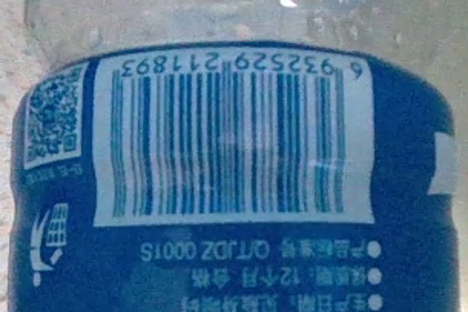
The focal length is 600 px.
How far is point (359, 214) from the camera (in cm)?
7.0
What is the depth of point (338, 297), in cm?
6.9
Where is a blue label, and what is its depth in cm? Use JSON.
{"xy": [235, 263], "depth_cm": 6.6}
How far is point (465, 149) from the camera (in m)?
0.226
